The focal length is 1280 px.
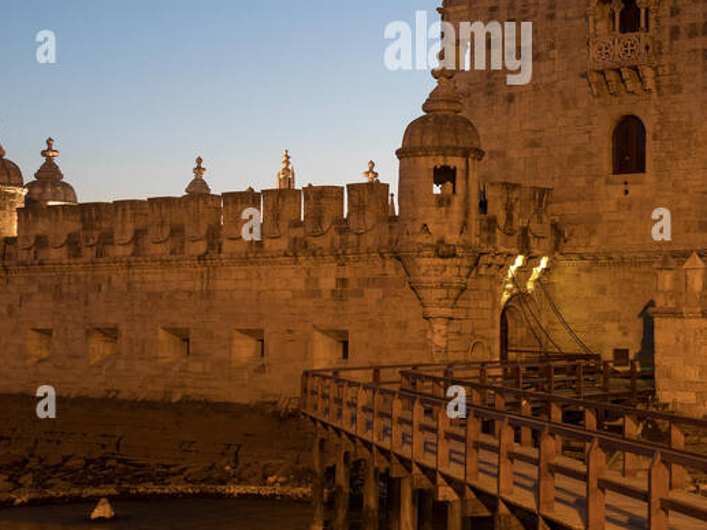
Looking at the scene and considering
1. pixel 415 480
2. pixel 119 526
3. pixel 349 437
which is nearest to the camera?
pixel 415 480

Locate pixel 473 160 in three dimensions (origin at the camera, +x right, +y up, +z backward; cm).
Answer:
(255, 221, -2694)

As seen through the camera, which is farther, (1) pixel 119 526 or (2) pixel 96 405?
(2) pixel 96 405

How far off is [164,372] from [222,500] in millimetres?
5665

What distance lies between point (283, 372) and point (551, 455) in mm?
17669

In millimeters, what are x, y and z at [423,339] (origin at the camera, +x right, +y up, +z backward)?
(1517, -1581, -27779)

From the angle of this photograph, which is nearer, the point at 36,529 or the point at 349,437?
the point at 349,437

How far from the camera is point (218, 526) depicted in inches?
1034

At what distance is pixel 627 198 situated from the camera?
28679mm

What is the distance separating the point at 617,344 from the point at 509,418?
48.3 feet

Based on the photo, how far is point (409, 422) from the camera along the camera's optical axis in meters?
20.0

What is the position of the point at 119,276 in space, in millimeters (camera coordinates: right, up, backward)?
(-6173, -255, -34807)

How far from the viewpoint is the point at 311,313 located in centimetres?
3002

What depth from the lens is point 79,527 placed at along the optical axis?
27040 millimetres

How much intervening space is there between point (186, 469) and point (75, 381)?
6.13 metres

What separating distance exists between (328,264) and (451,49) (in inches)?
249

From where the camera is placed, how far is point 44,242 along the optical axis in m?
36.9

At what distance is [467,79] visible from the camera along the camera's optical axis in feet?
105

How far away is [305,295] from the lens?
30.1m

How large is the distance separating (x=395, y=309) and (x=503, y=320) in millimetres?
3496

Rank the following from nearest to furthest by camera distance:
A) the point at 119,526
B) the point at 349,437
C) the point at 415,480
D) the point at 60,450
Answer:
the point at 415,480
the point at 349,437
the point at 119,526
the point at 60,450

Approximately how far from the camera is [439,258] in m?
26.7
